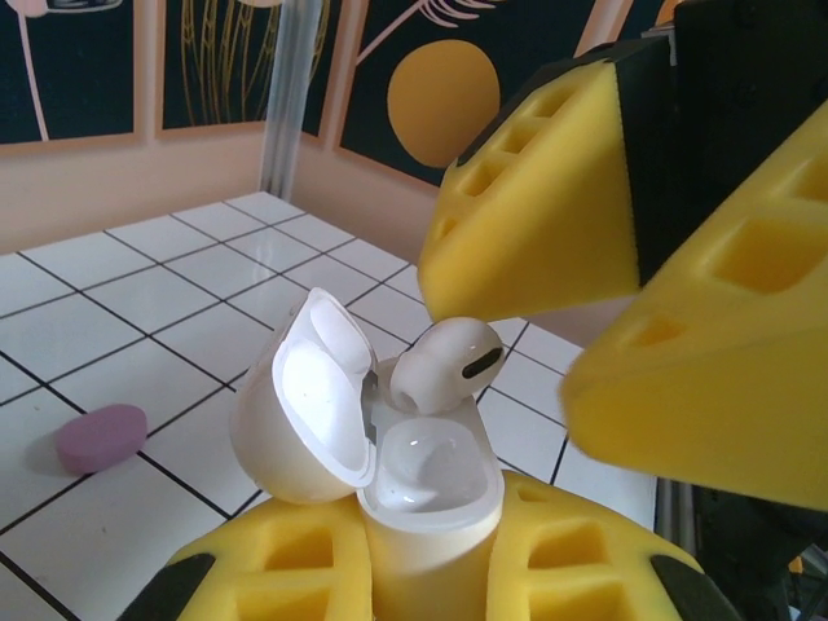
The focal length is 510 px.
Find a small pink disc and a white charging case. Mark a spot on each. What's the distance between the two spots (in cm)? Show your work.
Small pink disc: at (100, 437), depth ≈ 36.3 cm
White charging case: at (432, 505), depth ≈ 7.3 cm
Difference in the image plane ≈ 23.4 cm
Depth difference = 36.3 - 7.3 = 29.0 cm
Total distance = √(difference in the image plane² + depth difference²) = √(23.4² + 29.0²) = 37.3 cm
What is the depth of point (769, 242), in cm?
6.2
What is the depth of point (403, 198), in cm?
82.7
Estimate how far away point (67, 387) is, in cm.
41.9
